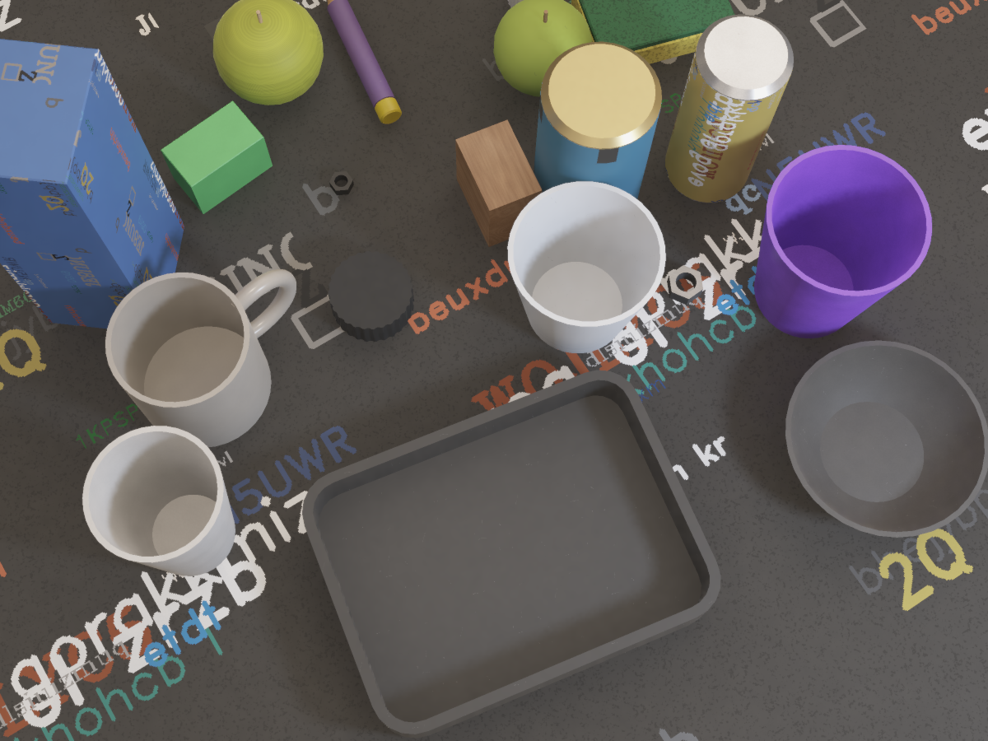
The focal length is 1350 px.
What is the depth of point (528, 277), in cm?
80.2
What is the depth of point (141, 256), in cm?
75.1
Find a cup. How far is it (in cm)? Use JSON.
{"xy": [160, 501], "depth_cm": 76.8}
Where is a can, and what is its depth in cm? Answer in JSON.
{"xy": [727, 106], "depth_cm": 73.2}
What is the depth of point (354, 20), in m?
0.870
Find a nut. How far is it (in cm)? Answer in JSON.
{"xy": [341, 177], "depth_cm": 84.5}
